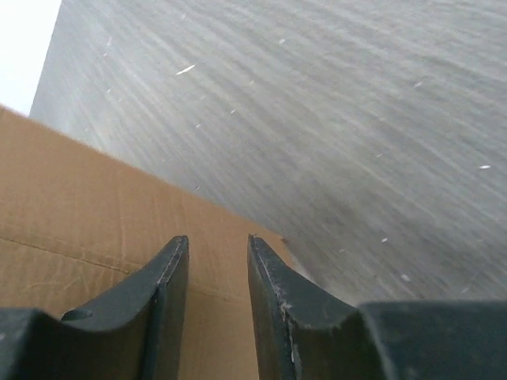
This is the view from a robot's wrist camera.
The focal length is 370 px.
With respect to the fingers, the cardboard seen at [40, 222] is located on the left.
